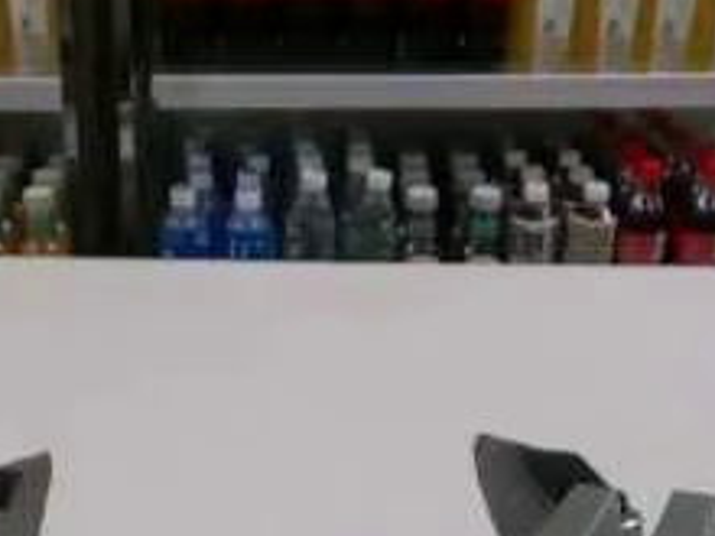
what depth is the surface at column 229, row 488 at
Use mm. Somewhere near 427mm.
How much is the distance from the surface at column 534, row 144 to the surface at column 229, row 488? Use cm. Close to 118.1cm.
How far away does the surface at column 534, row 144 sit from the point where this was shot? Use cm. Close to 154.1cm.
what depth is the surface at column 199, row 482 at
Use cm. Around 43.0cm.
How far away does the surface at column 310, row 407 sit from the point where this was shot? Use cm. 48.4cm from the camera.
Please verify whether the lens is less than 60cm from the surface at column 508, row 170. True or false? False
